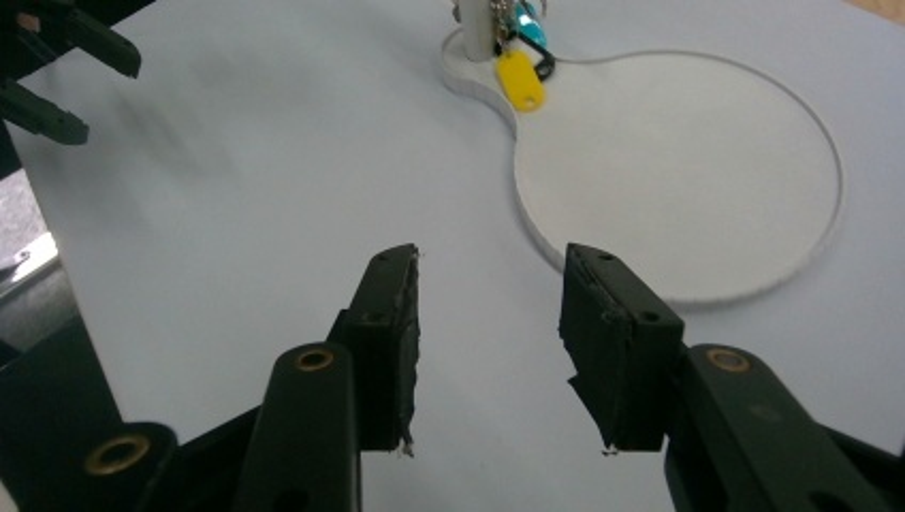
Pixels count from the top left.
Could you tell me whether the tag would fit into a gap 4 centimetres wide?

Yes.

How long is the tag please? Round it. Spell it out.

Four centimetres.

What distance separates the disc from the camera? Round it. Spell it out.

Twenty-six centimetres.

